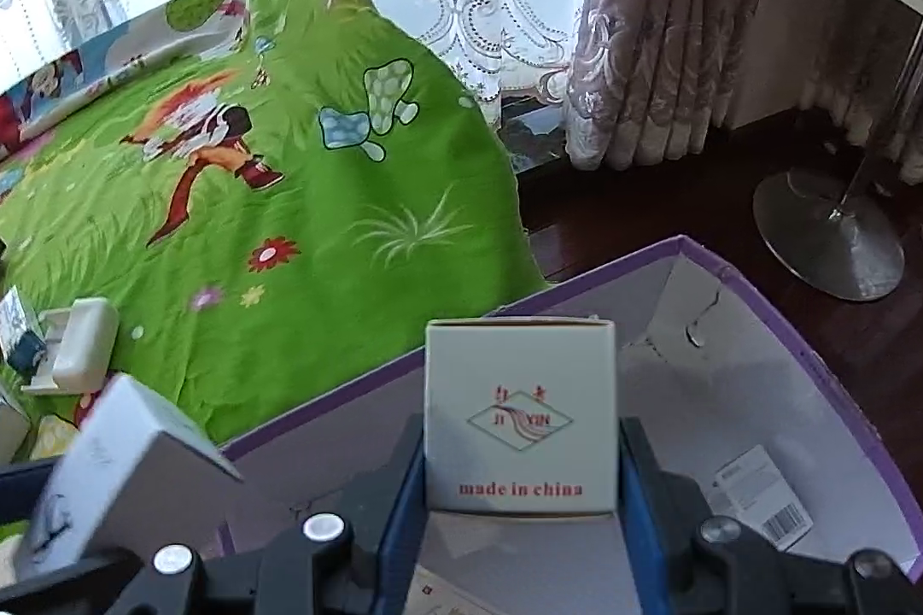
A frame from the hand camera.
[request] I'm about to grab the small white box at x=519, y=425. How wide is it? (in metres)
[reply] 0.039
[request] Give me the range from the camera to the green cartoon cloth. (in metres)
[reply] 0.334
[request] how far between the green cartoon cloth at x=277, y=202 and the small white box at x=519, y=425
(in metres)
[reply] 0.300
